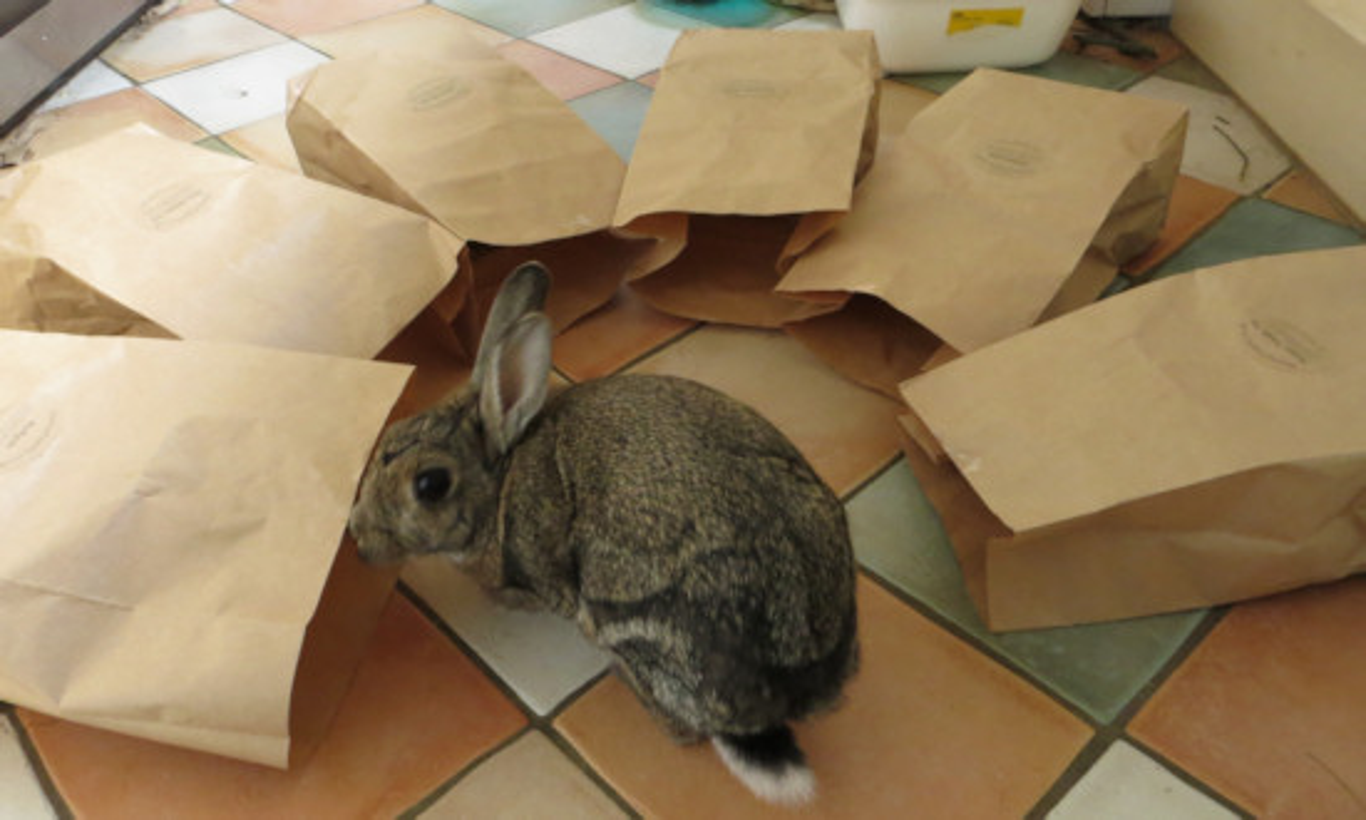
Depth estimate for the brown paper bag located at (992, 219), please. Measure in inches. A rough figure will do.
37
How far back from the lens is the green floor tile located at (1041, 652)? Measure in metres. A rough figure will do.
0.77
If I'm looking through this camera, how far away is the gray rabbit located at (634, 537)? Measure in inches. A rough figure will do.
28
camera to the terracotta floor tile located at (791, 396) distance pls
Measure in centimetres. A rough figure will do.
96
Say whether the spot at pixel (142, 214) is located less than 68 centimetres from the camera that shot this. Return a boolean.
False
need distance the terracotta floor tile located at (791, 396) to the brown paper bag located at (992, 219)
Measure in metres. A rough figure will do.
0.19
